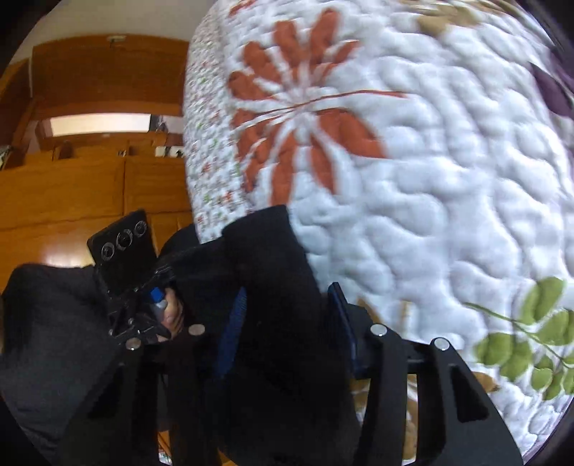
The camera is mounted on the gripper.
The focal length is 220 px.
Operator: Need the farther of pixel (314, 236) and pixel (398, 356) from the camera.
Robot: pixel (314, 236)
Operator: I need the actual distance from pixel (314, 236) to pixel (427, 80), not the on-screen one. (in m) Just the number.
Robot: 0.113
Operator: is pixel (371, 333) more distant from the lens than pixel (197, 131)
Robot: No.
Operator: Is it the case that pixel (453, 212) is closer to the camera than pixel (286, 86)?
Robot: Yes.
